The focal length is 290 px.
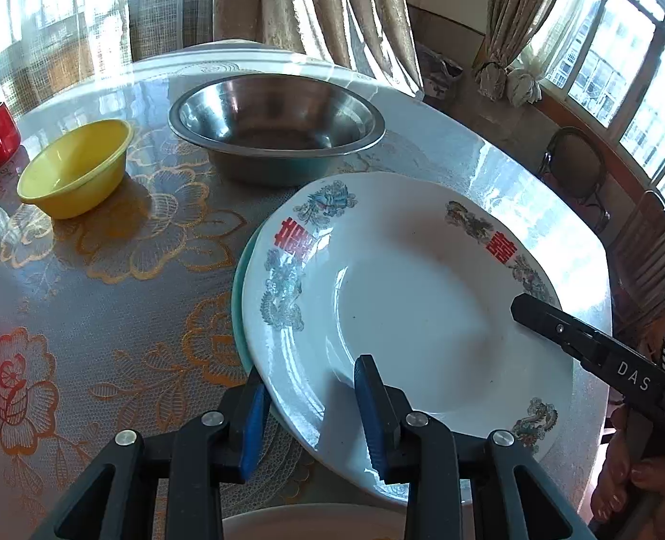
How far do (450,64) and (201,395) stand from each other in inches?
86.37

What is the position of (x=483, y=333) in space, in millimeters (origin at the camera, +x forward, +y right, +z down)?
(167, 97, 39)

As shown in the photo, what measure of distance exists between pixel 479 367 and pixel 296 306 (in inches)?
4.51

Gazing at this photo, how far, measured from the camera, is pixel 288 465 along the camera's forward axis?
0.374 ft

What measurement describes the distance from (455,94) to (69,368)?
7.441 feet

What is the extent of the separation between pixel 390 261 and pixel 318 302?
60 mm

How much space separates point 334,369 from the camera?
128mm

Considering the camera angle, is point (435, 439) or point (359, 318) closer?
point (435, 439)

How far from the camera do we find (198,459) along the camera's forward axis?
5.5 centimetres

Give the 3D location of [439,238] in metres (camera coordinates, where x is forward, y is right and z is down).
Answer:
(0.194, 0.074, -0.022)

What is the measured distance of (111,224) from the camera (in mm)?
171

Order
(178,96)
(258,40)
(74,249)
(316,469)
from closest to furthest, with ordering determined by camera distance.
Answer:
(316,469), (74,249), (178,96), (258,40)

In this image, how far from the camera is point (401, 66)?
113.0cm

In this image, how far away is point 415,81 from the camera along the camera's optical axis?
48.69 inches

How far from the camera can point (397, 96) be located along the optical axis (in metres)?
0.432

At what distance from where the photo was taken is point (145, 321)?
0.455ft

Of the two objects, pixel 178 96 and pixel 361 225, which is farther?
pixel 178 96
